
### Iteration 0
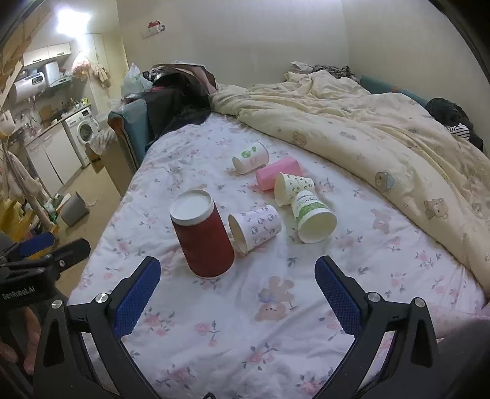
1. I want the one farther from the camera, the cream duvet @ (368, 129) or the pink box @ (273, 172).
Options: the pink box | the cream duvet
the cream duvet

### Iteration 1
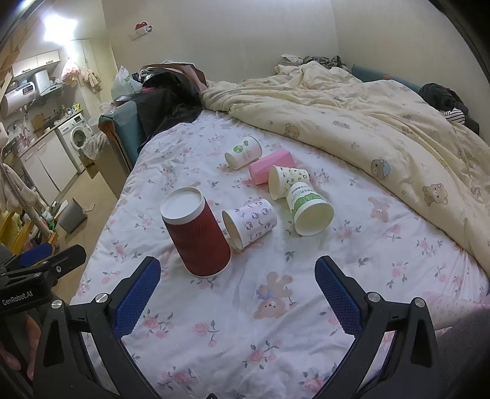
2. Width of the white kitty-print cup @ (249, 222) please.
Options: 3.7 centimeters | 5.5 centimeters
5.5 centimeters
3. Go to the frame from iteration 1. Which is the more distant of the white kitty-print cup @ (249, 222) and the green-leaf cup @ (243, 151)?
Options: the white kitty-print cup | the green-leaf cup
the green-leaf cup
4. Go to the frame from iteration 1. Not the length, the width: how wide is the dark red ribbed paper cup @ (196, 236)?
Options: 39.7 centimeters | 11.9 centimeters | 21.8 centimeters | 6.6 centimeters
6.6 centimeters
